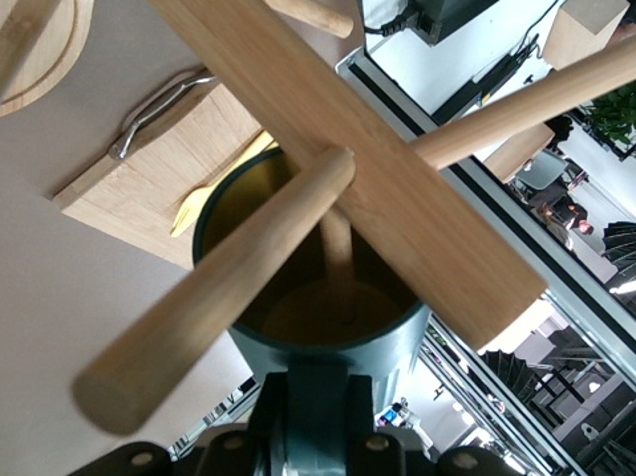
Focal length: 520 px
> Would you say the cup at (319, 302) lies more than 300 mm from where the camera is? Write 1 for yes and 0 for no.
0
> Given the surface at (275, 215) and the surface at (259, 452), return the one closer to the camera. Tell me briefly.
The closer one is the surface at (275, 215).
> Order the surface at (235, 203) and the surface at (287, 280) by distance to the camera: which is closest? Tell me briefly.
Going with the surface at (235, 203).
